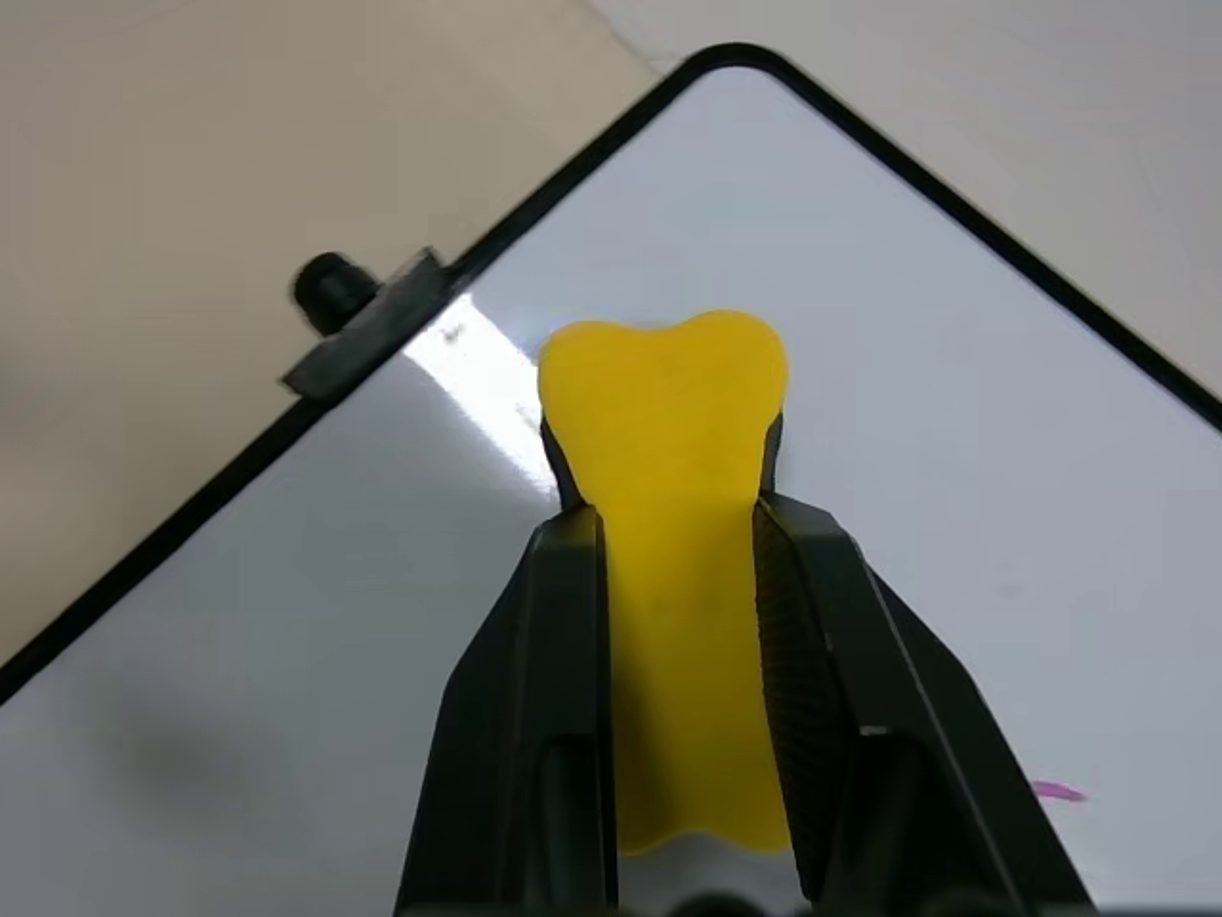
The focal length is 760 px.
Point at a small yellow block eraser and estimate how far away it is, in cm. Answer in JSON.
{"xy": [659, 415], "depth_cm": 10.5}
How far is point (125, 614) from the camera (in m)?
0.11
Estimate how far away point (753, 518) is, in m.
0.10
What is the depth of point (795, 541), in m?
0.08
